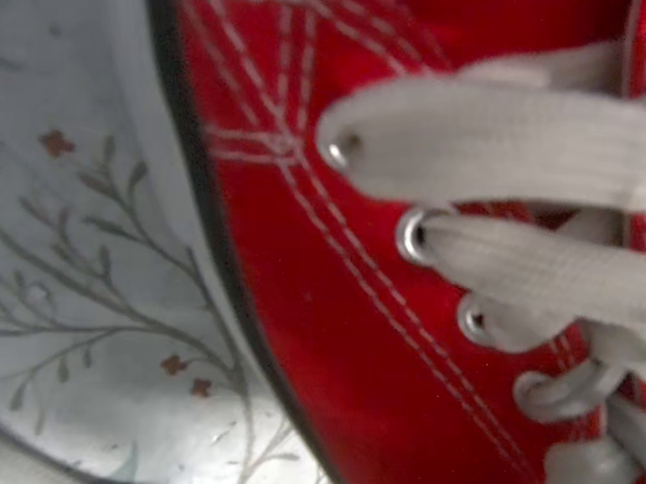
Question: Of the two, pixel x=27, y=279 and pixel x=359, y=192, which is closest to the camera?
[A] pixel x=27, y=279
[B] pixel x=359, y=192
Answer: B

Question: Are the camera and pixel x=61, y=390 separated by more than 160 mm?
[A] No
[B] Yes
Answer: A

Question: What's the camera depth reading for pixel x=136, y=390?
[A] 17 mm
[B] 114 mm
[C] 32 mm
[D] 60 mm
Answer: B

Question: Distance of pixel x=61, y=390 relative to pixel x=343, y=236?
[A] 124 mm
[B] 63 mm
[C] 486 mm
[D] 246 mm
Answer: B

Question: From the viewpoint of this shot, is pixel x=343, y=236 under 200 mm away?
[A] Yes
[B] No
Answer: A

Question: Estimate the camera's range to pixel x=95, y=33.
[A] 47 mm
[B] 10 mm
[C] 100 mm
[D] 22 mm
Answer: C

